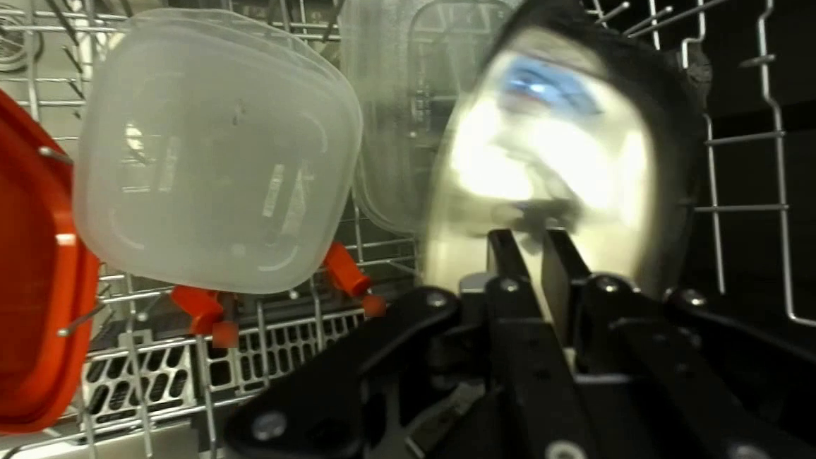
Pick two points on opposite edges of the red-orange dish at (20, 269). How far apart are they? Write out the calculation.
Actual size ≈ 17.2 cm
Edge pixels: (42, 128), (42, 429)
Size in pixels = 429 − 128 = 301 px
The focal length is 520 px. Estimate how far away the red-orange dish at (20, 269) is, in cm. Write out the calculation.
Depth = focal length × actual size / size in pixels = 520 × 17.2 / 301 = 29.7 cm
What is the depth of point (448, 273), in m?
0.19
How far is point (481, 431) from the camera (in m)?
0.08
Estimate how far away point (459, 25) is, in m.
0.38
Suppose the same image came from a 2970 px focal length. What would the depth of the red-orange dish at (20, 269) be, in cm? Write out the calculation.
Depth = focal length × actual size / size in pixels = 2970 × 17.2 / 301 = 169.7 cm
